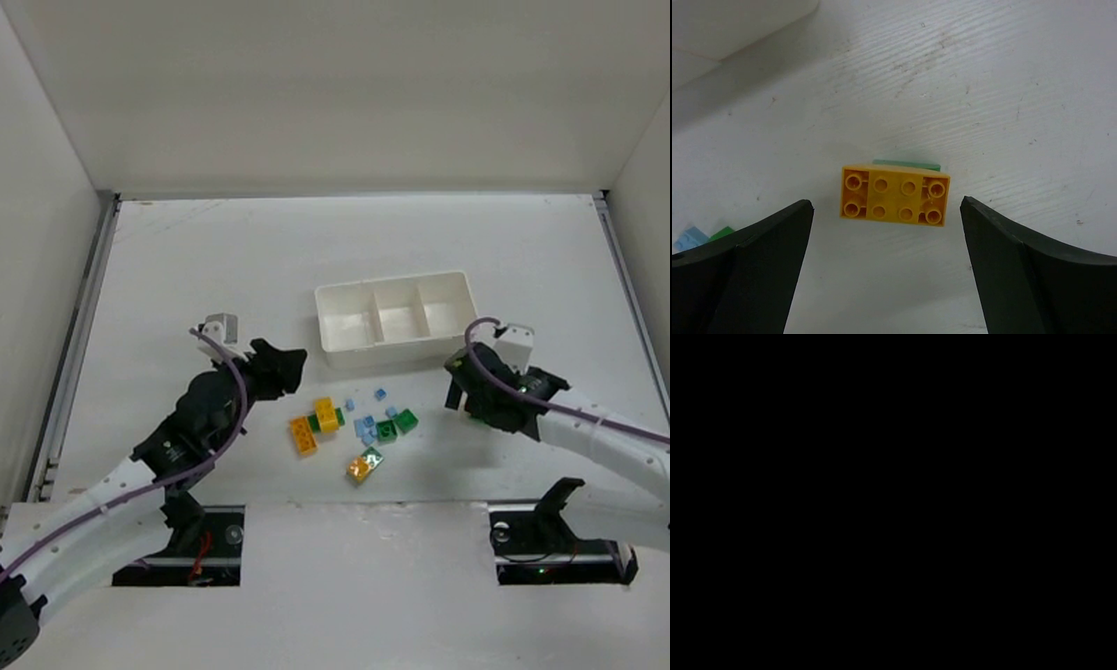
Tell me how far into the scene the spot at pixel 828,114 sits, measured from the camera. (Unit: mm) Return JSON.
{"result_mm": 191}
the depth at the table at 1005,83 (mm)? Return JSON.
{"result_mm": 188}
how far away is the spot at pixel 744,236 from the camera in this shot
(Unit: mm) Return JSON.
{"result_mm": 95}
What's the distance from my viewpoint to the spot at pixel 967,46 (mm)? Return JSON.
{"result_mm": 183}
